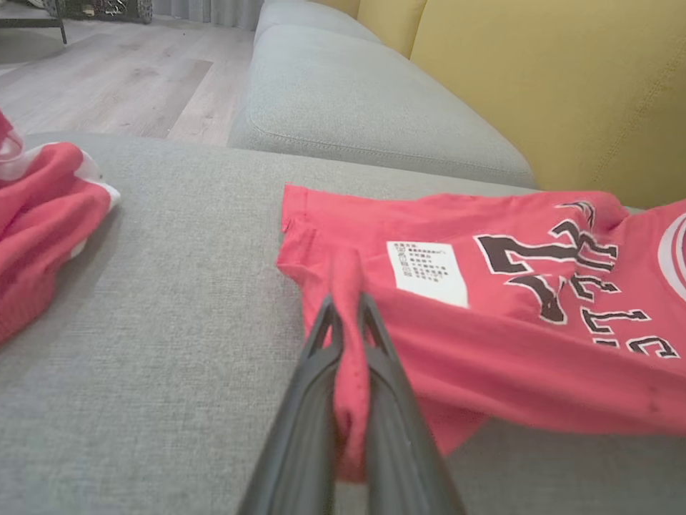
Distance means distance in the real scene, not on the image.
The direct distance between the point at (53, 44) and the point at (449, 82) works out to 79.4 in.
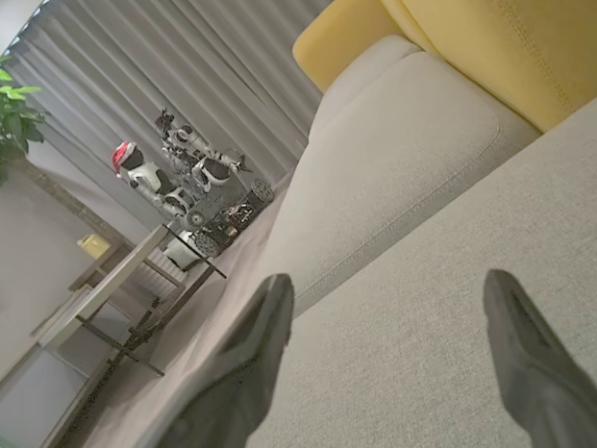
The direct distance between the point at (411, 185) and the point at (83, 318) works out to 77.4 in.
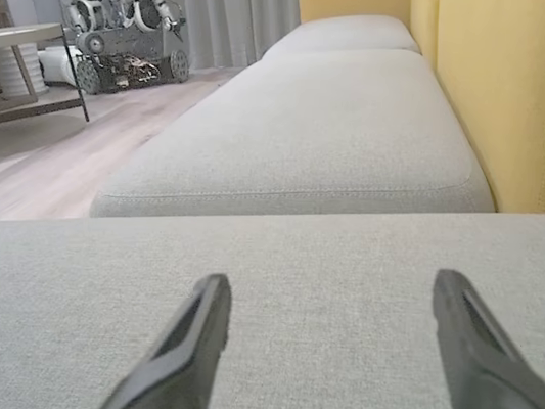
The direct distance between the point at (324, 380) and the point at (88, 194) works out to 61.2 in.
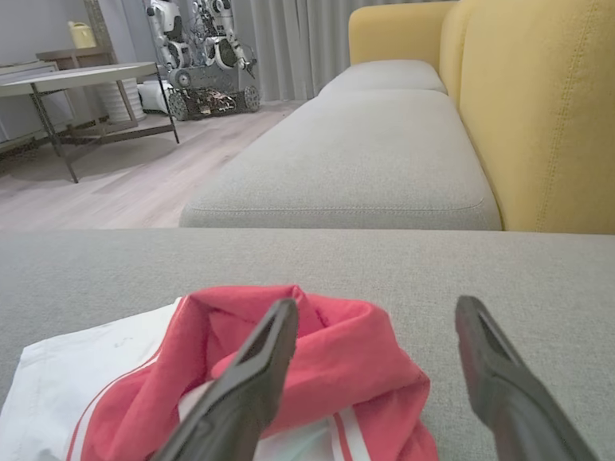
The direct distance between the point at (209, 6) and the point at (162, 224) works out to 97.6 in.
